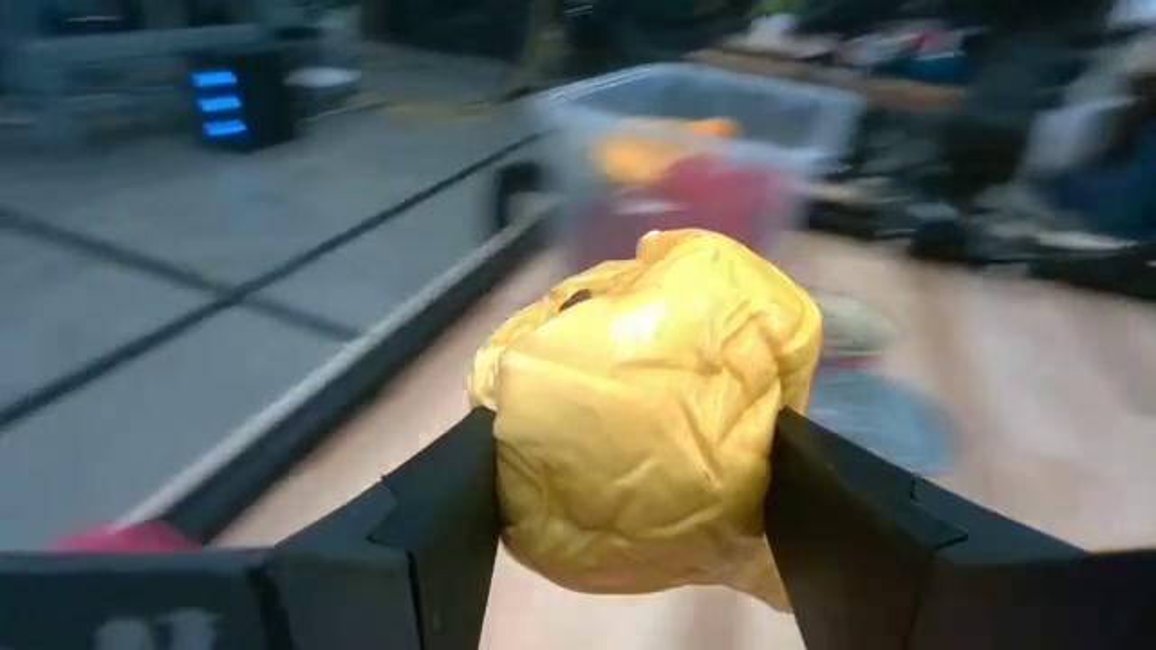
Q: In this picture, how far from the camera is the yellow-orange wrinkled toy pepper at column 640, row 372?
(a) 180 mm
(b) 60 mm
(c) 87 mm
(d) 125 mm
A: (c)
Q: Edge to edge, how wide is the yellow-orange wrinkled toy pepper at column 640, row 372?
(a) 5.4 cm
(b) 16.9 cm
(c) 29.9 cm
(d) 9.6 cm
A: (a)
